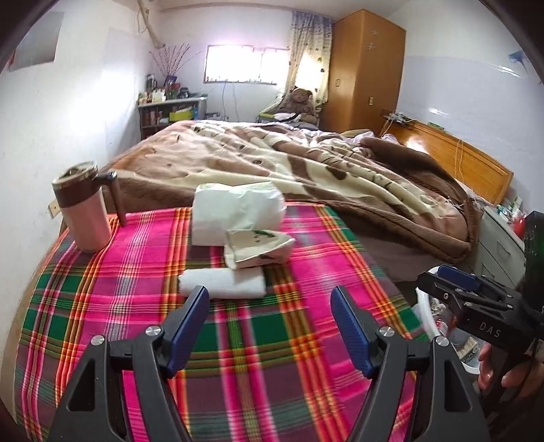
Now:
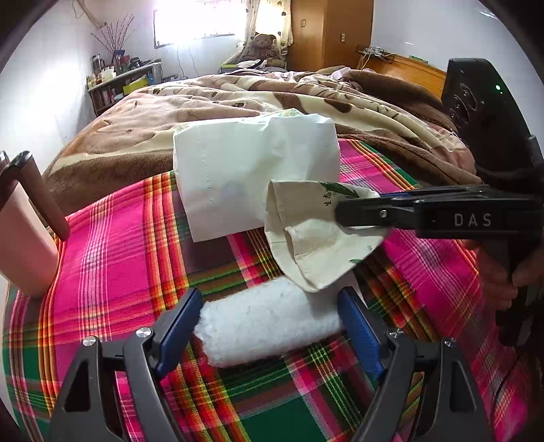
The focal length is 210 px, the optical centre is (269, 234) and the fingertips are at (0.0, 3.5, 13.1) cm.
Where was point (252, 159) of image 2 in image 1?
[230, 212]
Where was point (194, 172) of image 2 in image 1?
[200, 212]
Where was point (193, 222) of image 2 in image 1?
[193, 235]
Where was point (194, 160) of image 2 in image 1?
[201, 207]
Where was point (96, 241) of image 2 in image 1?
[140, 233]
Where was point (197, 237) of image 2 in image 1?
[194, 243]
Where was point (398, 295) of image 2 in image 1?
[290, 296]
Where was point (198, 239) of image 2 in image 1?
[195, 244]
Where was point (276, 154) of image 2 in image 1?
[242, 211]
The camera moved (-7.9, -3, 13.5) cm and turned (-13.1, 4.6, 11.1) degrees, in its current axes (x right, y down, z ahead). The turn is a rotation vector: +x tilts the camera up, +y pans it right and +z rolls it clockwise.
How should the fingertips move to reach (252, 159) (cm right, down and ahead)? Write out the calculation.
Match in image 1: (230, 212)
Lens distortion: small
Without the rotation = (230, 212) rotated by (13.1, -4.6, -11.1) degrees = (201, 171)
Disparity in x = 201 − 252 = -51 px
Pixels from centre = 201 − 269 = -68 px
Depth = (focal length × move right − pixels from centre × move ahead) / disparity = (210 × (-7.9) − (-68) × 13.5) / (-51) = (-1659 − (-918)) / (-51) = -741 / (-51) = 14.5 cm
Right of the camera ≈ -1.2 cm
Down from the camera ≈ -5.4 cm
From the fingertips = (right, down, depth) − fingertips = (-1.2, -5.4, 14.5) − (0.0, 3.5, 13.1) = (-1.2, -8.9, 1.4) cm
Between the fingers? no
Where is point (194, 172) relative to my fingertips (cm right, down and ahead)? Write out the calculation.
Match in image 1: (200, 212)
Lens distortion: small
Without the rotation = (200, 212) rotated by (13.1, -4.6, -11.1) degrees = (169, 177)
Disparity in x = 169 − 194 = -25 px
Pixels from centre = 169 − 269 = -100 px
Depth = (focal length × move right − pixels from centre × move ahead) / disparity = (210 × (-7.9) − (-100) × 13.5) / (-25) = (-1659 − (-1350)) / (-25) = -309 / (-25) = 12.4 cm
Right of the camera ≈ -4.8 cm
Down from the camera ≈ -3.9 cm
From the fingertips = (right, down, depth) − fingertips = (-4.8, -3.9, 12.4) − (0.0, 3.5, 13.1) = (-4.8, -7.4, -0.7) cm
Between the fingers? no
